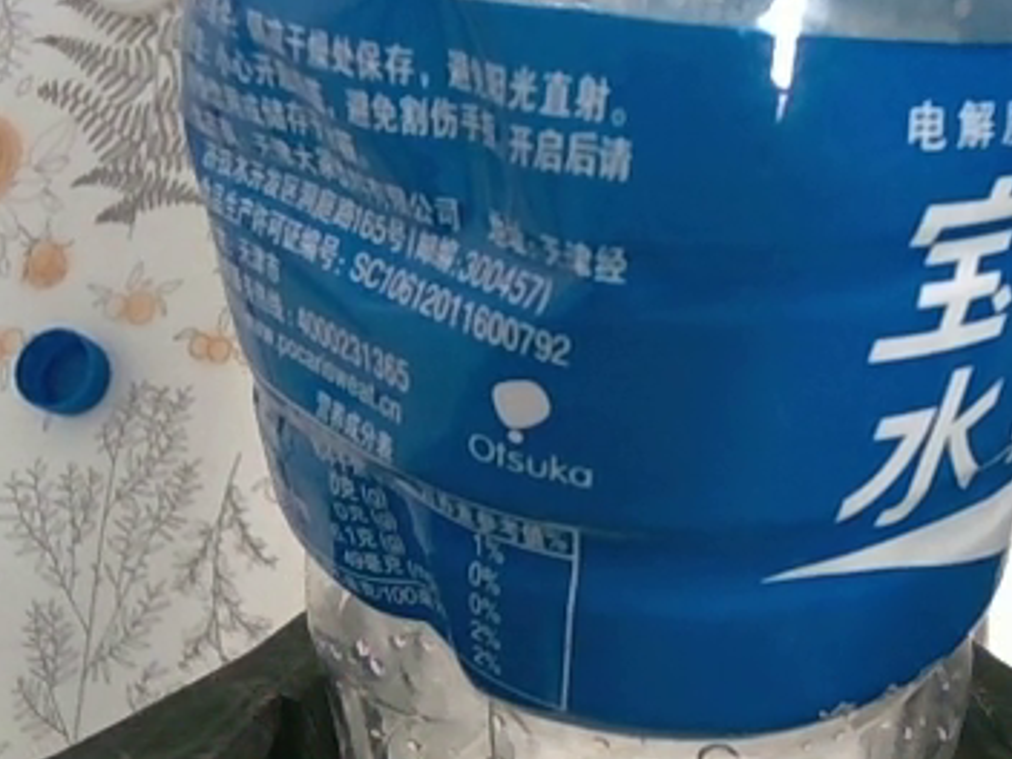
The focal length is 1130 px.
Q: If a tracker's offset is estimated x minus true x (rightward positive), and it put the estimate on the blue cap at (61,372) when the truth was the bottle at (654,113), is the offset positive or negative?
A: negative
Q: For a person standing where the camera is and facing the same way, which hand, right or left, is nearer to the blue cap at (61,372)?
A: left
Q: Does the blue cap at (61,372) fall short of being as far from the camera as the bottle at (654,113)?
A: no
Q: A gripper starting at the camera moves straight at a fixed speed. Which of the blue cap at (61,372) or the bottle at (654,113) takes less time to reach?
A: the bottle
